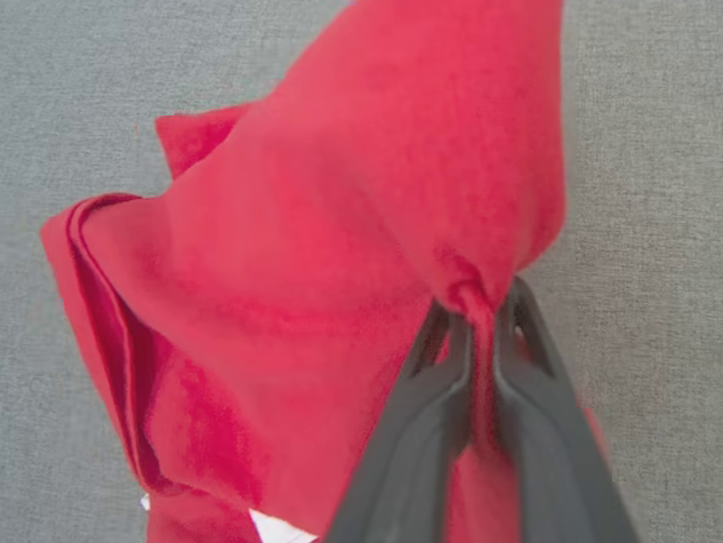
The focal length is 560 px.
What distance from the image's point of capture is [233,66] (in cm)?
27.0

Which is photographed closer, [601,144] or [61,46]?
[601,144]

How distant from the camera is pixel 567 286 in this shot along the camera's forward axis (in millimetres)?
197

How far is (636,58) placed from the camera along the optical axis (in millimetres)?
210

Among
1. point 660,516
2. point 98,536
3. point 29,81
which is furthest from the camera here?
point 29,81

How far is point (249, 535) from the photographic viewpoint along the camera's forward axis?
0.201 m

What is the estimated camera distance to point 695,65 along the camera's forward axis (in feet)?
0.662

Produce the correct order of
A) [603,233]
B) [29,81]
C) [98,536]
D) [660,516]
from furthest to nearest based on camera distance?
[29,81]
[98,536]
[603,233]
[660,516]

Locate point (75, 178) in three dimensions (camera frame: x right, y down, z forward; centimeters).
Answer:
(-12.2, -4.1, 27.6)

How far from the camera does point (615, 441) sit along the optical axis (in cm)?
18.2

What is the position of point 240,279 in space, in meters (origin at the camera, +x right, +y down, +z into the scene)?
(-0.027, 0.002, 0.141)

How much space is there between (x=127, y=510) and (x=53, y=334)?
0.078 meters

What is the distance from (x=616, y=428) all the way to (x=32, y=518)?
0.223 meters

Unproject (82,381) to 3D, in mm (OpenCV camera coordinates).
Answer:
(-106, 42, 252)

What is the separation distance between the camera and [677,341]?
18.2 cm

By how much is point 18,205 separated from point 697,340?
0.950ft

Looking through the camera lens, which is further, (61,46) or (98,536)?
(61,46)

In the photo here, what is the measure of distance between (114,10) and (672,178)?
0.920 feet

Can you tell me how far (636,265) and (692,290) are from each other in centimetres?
2.2

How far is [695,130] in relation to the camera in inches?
7.70

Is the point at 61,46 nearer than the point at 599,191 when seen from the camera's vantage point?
No

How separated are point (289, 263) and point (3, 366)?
0.624 feet

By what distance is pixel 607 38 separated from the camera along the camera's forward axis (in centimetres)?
21.7
